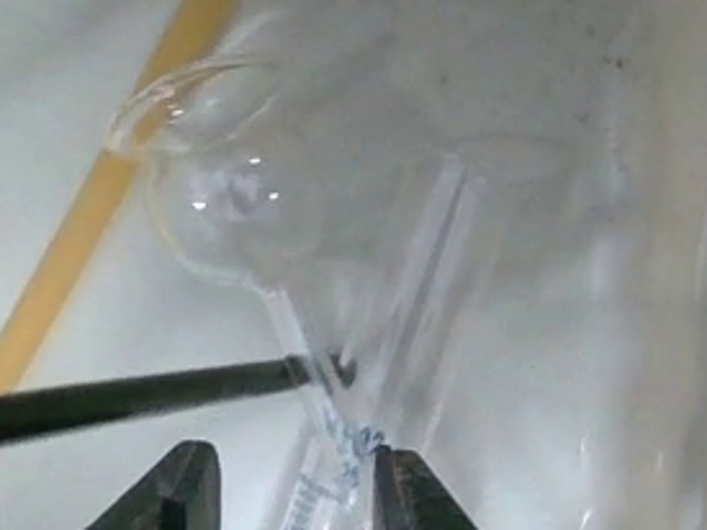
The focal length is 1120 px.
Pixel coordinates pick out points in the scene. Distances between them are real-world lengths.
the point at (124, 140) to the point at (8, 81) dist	2.6 centimetres.
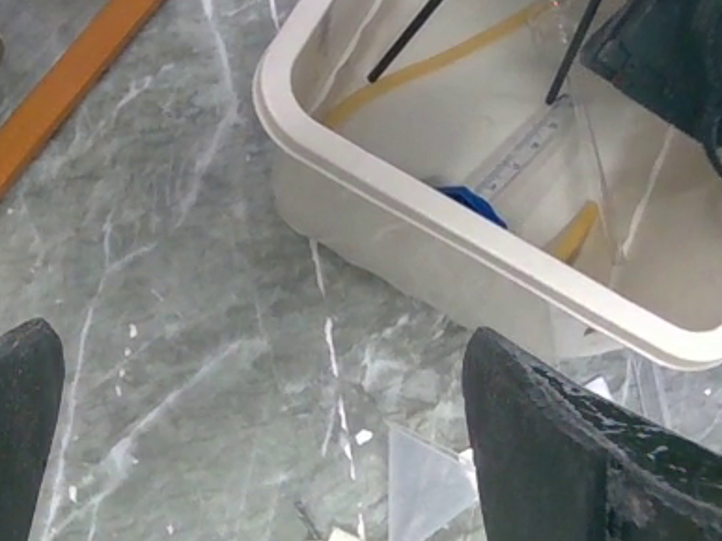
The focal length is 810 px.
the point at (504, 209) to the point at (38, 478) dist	36.7 centimetres.
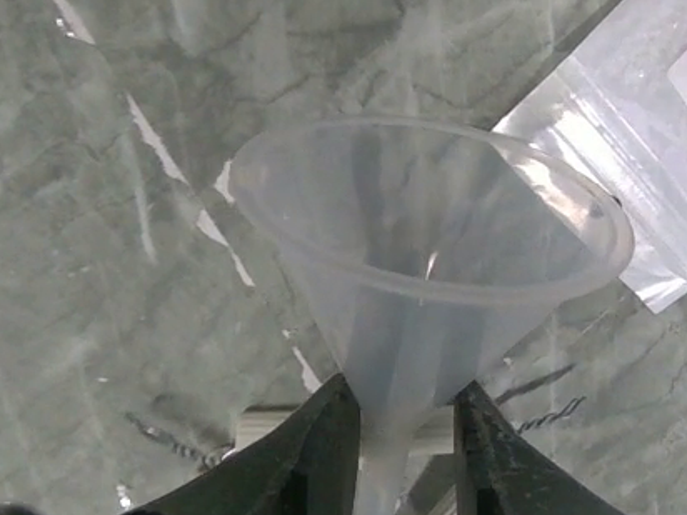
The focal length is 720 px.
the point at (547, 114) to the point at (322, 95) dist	4.5 centimetres.
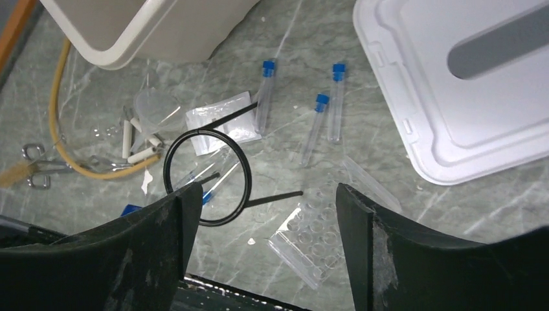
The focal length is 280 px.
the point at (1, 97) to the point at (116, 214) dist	29.4 centimetres.
